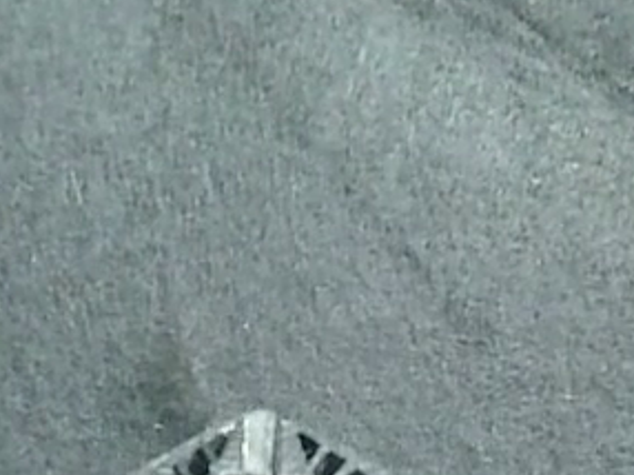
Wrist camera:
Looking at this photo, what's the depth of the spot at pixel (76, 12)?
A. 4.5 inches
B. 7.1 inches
B
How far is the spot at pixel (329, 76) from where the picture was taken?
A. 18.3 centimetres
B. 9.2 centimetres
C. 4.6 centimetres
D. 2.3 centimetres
A
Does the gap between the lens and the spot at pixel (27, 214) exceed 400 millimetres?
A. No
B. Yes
A
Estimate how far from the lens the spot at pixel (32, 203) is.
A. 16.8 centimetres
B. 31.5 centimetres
A
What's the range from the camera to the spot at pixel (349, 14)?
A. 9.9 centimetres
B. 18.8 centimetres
B
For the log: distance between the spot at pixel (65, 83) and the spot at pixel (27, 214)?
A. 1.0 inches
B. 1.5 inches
A
